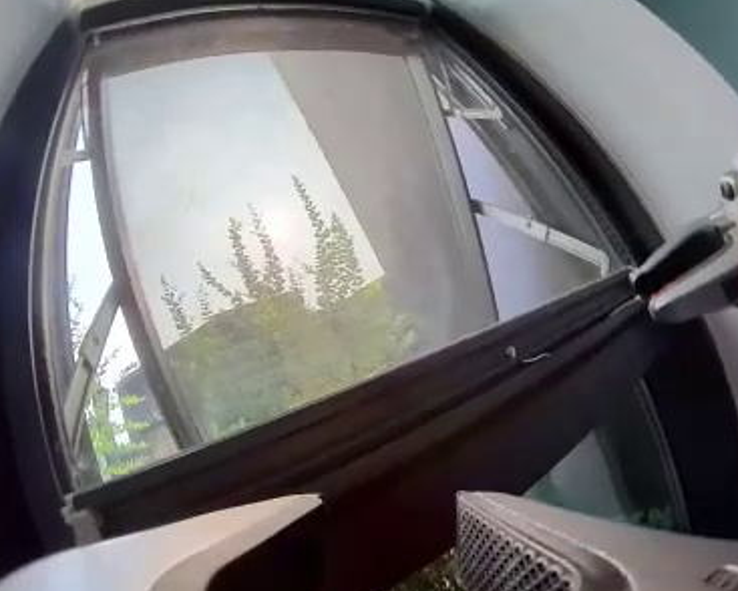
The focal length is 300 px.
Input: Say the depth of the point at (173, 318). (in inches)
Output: 18.3
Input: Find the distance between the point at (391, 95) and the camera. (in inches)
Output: 25.9
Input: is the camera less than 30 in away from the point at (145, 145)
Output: yep
